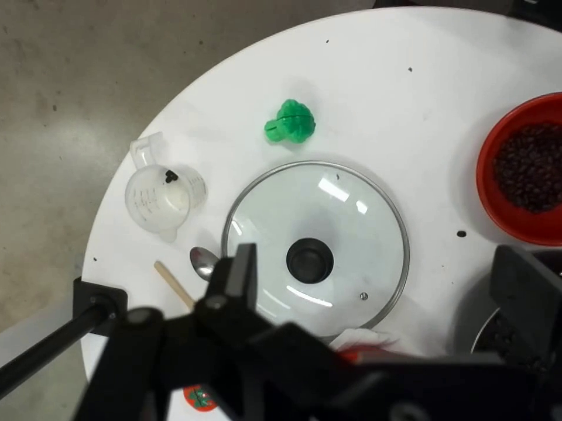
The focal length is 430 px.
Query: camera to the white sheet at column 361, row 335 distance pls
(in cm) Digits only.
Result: 56.9
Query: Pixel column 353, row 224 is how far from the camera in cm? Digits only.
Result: 55.6
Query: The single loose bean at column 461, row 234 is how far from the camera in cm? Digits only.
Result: 53.2
